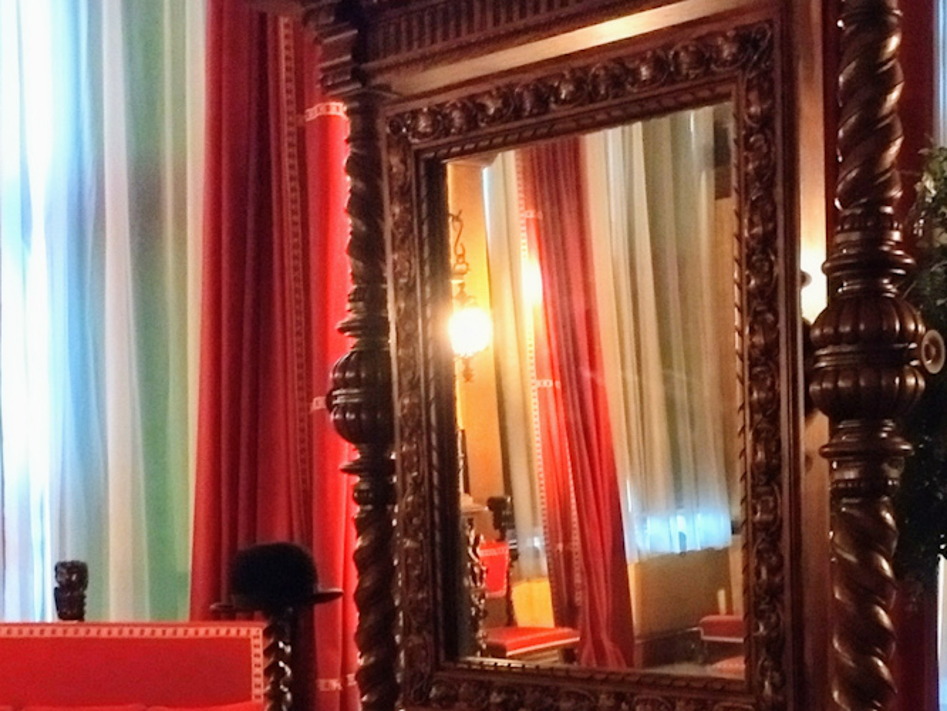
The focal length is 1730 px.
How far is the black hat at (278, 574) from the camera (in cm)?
269.9
